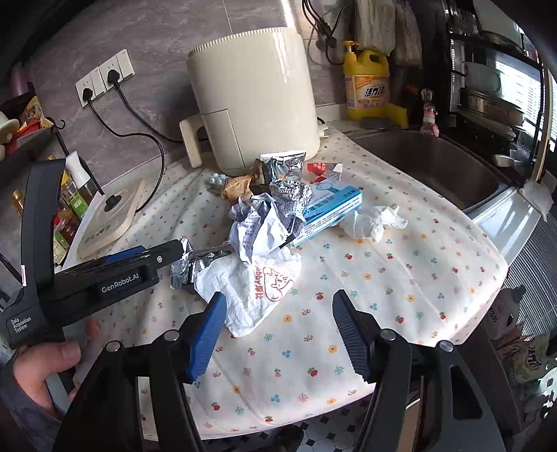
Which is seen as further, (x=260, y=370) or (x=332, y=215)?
(x=332, y=215)

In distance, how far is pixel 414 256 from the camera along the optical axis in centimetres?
20.0

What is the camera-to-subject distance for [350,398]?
0.436 ft

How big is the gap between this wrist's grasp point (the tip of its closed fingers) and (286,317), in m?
0.070

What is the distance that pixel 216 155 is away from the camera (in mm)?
364

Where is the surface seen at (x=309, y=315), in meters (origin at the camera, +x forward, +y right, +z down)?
(0.185, 0.028, 0.071)

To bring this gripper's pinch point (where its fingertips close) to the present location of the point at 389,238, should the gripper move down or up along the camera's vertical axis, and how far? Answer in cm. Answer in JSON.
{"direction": "up", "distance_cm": 3.6}

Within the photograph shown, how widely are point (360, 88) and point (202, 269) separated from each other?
1.900ft

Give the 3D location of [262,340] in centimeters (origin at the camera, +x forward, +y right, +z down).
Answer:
(17.6, -1.4, 9.2)

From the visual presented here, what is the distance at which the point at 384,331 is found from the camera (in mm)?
75

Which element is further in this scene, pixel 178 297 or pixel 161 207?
pixel 161 207

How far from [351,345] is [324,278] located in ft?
0.411

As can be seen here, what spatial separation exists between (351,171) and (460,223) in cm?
19.0

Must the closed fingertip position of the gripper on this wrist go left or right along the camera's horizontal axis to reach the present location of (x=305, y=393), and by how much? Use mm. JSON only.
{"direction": "right", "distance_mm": 21}

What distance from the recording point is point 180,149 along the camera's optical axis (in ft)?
1.644

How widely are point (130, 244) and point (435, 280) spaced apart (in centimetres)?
45.3

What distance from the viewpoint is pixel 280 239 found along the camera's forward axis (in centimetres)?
19.6

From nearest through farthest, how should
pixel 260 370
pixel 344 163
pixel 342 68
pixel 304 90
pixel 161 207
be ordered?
pixel 260 370 < pixel 304 90 < pixel 344 163 < pixel 161 207 < pixel 342 68

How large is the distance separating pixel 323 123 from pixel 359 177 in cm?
21.0

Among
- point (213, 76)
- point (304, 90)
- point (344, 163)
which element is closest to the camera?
point (213, 76)

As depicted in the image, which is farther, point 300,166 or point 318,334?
point 300,166

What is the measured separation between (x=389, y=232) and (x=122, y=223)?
1.436 ft

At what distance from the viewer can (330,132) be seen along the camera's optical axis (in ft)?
1.449

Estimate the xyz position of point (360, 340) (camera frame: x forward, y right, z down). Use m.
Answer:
(0.076, 0.033, 0.042)

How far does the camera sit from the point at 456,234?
0.197 meters

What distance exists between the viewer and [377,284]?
7.52 inches

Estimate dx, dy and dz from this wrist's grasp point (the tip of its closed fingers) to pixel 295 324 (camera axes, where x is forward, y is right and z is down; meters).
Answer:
(0.052, 0.015, 0.042)
